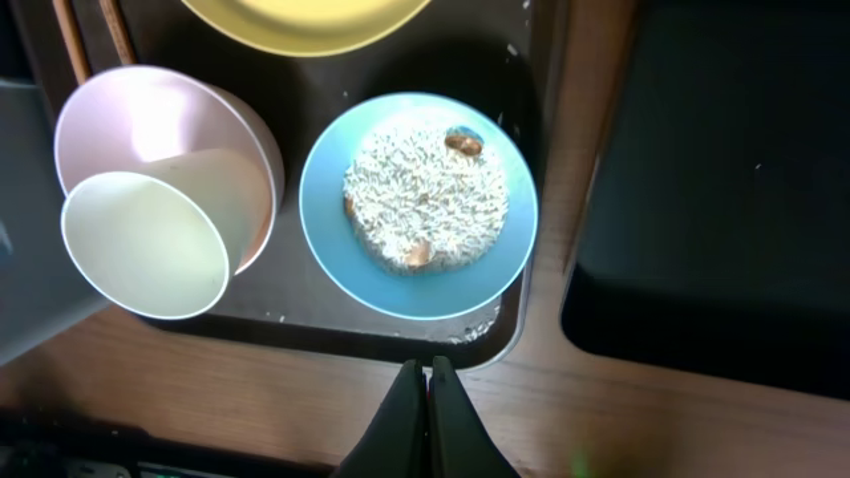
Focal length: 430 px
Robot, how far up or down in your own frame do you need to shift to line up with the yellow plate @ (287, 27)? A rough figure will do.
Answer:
8 cm up.
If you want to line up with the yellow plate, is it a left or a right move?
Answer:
Left, judging by the image.
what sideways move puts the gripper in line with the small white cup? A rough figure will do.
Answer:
Should be 13 cm to the left.
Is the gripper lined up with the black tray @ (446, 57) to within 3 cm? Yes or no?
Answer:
no
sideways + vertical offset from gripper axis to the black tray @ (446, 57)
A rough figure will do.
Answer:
Move 1 cm to the right and 6 cm up.
